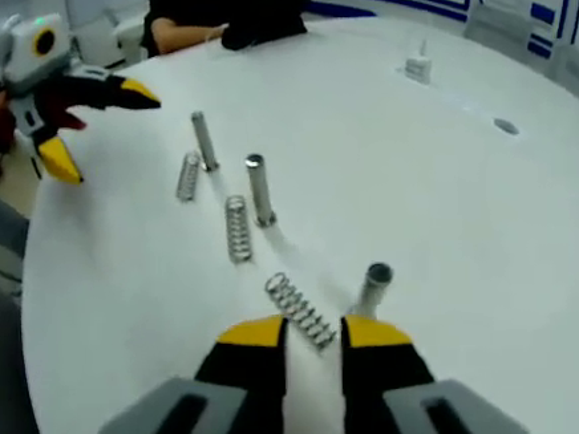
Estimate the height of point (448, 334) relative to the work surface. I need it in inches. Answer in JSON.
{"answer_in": 0.0}
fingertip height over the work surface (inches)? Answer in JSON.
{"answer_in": 1.2}
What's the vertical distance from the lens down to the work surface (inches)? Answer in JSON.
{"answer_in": 6.3}
